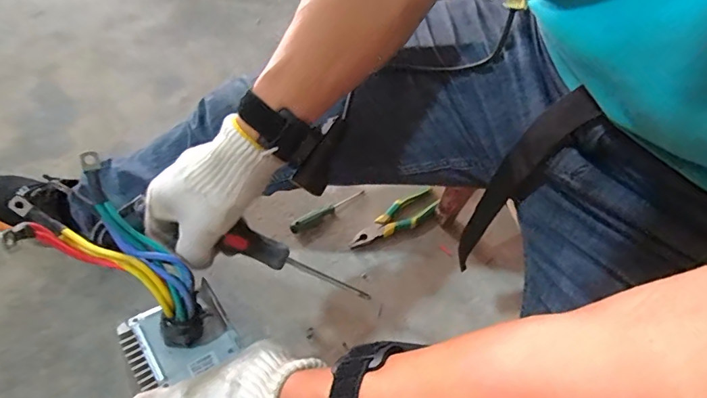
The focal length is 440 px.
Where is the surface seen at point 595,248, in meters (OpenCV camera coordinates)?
(0.185, 0.038, 0.334)

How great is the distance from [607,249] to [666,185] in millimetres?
61

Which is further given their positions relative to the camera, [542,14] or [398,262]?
[398,262]

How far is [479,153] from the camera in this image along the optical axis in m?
0.413

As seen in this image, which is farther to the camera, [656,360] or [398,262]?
[398,262]

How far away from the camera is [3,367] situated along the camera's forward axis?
67.4 cm

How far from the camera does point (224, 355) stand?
1.271 ft

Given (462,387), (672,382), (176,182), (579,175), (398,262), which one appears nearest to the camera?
(672,382)

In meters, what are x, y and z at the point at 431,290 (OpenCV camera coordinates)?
(0.136, 0.158, 0.765)

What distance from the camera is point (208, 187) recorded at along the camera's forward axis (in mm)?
347

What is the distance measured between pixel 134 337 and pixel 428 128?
12.87 inches

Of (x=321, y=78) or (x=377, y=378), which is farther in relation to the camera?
(x=321, y=78)

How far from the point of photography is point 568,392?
0.155m

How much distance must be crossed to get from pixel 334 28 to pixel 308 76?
0.040 m

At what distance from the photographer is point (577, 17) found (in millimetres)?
277

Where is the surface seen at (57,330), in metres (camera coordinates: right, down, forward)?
(-0.480, 0.214, 0.713)

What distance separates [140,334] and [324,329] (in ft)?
1.272

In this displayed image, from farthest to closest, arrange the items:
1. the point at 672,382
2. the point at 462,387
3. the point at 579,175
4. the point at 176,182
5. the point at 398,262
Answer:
the point at 398,262 > the point at 176,182 > the point at 579,175 > the point at 462,387 > the point at 672,382

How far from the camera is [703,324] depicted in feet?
0.461

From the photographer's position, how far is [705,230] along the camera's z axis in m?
0.278

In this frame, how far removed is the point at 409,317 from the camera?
0.739 meters

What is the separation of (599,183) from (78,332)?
767 mm

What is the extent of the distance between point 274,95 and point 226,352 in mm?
227
